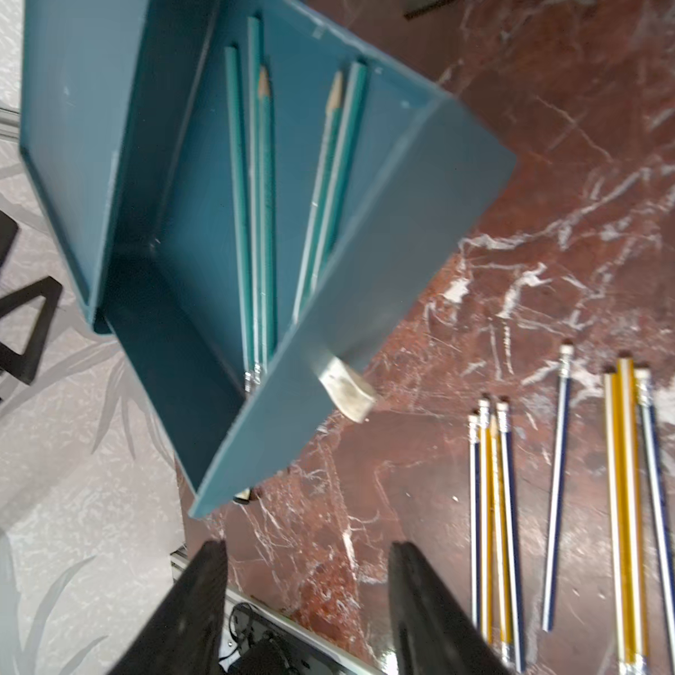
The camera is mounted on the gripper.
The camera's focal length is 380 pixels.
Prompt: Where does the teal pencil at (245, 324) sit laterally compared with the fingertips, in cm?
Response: 3.8 cm to the left.

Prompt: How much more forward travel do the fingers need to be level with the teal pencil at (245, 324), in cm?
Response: 14.4 cm.

